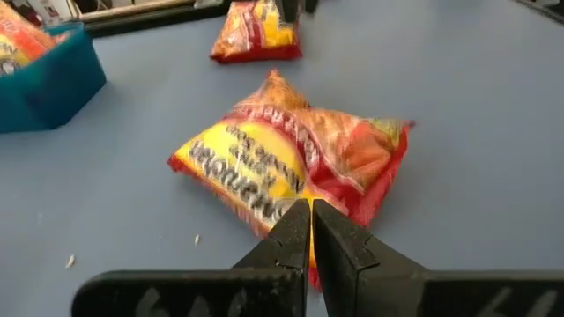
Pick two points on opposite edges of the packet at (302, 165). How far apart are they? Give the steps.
Actual size ≈ 12.2 cm
Edge pixels: (206, 129), (383, 197)
Apparent size = √((383 - 206)² + (197 - 129)²) = 190 px
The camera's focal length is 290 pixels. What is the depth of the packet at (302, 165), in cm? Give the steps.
Distance = focal length · actual size / apparent size = 290 · 12.2 / 190 = 18.6 cm
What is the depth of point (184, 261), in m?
0.174
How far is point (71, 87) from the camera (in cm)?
31.3
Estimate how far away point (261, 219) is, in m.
0.155
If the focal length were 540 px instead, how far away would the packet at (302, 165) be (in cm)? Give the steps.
Distance = focal length · actual size / apparent size = 540 · 12.2 / 190 = 34.7 cm
